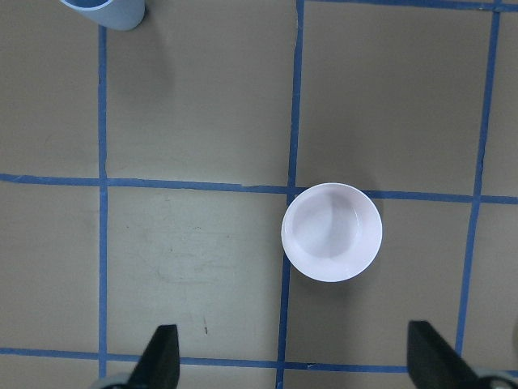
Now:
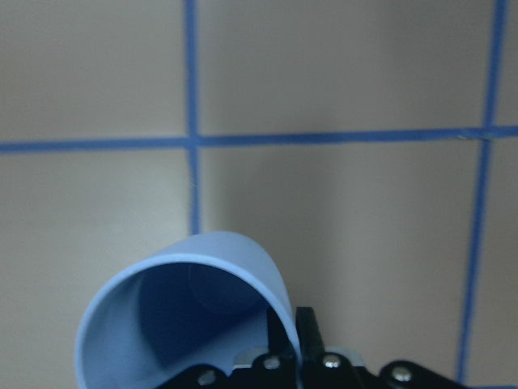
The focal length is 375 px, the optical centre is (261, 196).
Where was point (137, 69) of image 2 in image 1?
out of view
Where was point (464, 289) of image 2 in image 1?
out of view
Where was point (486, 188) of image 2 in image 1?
out of view
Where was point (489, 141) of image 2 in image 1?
out of view
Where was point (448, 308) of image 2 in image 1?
out of view
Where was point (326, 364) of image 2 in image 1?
on the gripper
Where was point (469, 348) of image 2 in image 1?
out of view
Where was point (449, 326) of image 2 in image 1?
out of view
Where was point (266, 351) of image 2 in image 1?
on the gripper
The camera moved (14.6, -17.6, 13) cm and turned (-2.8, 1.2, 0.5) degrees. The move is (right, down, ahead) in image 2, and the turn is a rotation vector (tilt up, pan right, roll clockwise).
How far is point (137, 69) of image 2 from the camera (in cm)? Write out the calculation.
Match in image 1: out of view, so can't triangulate
Depth by eye ≈ 30.6 cm
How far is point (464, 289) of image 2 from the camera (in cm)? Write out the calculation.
Match in image 1: out of view, so can't triangulate
Depth by eye ≈ 34.0 cm
